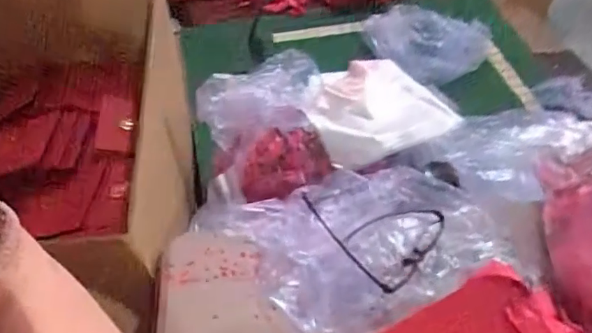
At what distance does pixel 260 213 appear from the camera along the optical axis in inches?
26.12

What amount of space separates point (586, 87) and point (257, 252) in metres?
0.944

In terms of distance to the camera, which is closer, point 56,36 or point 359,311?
point 359,311

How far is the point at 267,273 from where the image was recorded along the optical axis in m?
0.600

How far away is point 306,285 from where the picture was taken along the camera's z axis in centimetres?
57.9

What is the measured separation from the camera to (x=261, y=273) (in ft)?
1.978

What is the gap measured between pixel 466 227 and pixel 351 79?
53.4 cm

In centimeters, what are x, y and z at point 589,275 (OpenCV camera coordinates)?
(29.2, 10.9, 51.6)

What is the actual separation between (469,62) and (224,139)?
66.4 centimetres

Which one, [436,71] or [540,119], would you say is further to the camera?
[436,71]

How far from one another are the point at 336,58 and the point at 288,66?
1.600 ft

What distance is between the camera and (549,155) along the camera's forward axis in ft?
2.143

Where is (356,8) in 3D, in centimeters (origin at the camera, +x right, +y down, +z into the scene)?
(17.8, -46.3, 152.6)

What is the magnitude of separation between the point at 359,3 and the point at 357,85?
0.555m

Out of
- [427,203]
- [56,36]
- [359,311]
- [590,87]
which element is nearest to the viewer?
[359,311]

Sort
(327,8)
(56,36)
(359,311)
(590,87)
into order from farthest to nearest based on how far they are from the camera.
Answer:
(327,8) > (590,87) > (56,36) > (359,311)

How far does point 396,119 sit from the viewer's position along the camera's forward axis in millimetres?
943

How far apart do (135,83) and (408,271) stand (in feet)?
1.654

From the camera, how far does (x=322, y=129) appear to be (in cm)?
91.6

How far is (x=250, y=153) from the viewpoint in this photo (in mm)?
915

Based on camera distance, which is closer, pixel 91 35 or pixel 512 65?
pixel 91 35

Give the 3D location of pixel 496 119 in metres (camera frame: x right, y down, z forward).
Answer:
(0.376, -0.087, 0.977)

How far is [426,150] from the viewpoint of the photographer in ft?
2.906
